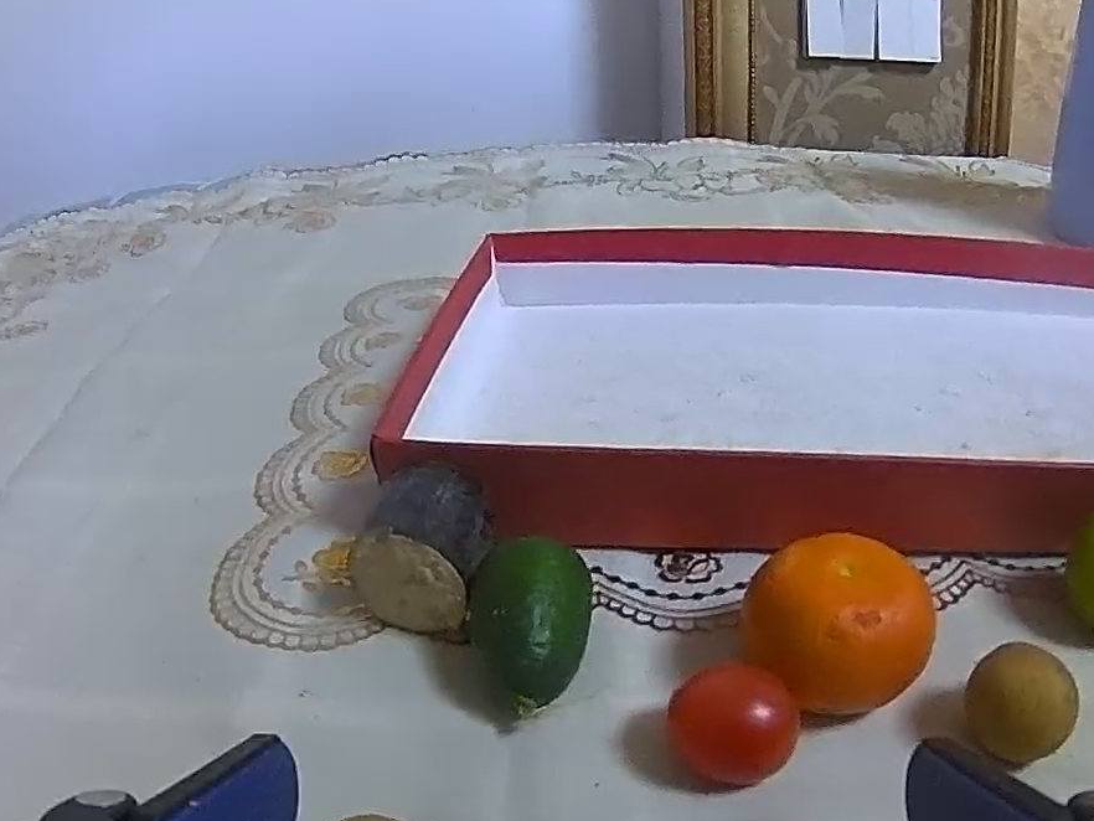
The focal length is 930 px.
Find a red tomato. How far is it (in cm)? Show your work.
Pixel: (736, 722)
Endpoints: (676, 753), (791, 695)
Size in the image = √((791 − 676)² + (753 − 695)²) = 129 px
Physical size ≈ 2.6 cm
Depth = focal length × physical size ÷ size in the image = 930 × 2.6 ÷ 129 = 18.7 cm
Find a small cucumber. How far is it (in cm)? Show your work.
Pixel: (536, 588)
Endpoints: (530, 537), (530, 714)
Size in the image = 714 − 537 = 177 px
Physical size ≈ 4.0 cm
Depth = focal length × physical size ÷ size in the image = 930 × 4.0 ÷ 177 = 21.0 cm
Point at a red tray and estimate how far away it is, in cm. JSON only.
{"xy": [631, 386], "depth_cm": 33.1}
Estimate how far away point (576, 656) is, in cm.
20.2
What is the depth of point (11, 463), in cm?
31.2
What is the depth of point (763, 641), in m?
0.19
